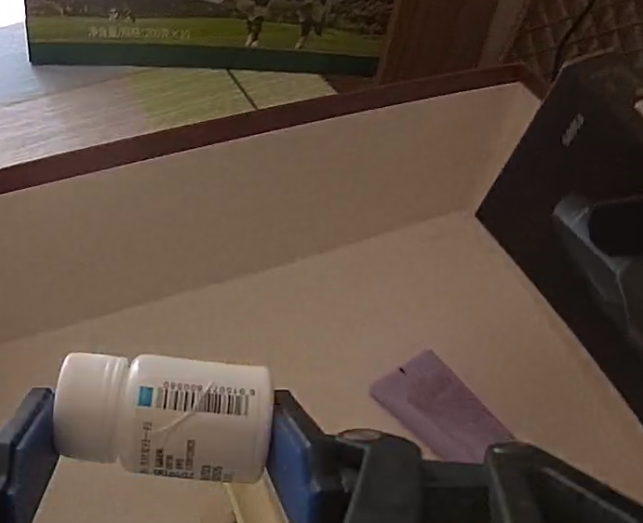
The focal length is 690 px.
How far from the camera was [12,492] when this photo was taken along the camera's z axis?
0.096 meters

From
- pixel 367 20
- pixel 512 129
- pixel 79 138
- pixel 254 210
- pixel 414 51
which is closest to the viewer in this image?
pixel 254 210

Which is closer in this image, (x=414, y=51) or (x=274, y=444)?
(x=274, y=444)

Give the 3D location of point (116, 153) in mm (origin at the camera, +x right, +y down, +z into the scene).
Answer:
(-82, -44, 269)

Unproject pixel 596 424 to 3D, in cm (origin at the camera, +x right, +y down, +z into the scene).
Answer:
(15.7, 9.0, 36.2)

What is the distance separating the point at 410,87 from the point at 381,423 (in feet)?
0.536

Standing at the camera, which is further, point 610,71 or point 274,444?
point 610,71

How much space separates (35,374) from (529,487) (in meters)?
0.278

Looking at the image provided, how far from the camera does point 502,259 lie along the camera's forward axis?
42.6cm

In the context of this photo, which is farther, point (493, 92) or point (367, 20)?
point (367, 20)

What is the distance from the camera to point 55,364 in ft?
1.048

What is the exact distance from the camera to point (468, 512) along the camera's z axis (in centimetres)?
9.9

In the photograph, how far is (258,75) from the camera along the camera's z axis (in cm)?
51.1

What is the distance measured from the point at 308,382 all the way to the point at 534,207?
0.146 metres

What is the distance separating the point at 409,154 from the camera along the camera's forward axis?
368 millimetres

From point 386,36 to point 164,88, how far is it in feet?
0.564

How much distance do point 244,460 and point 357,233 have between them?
10.81 inches

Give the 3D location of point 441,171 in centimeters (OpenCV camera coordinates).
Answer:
(7.0, -5.1, 39.6)

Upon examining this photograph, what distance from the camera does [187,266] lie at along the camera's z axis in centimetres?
34.5

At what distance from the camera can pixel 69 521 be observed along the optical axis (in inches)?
10.71

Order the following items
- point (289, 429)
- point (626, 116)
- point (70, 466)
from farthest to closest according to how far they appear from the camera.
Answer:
point (70, 466), point (626, 116), point (289, 429)

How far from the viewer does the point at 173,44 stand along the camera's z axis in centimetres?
48.2

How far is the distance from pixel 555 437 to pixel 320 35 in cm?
32.2
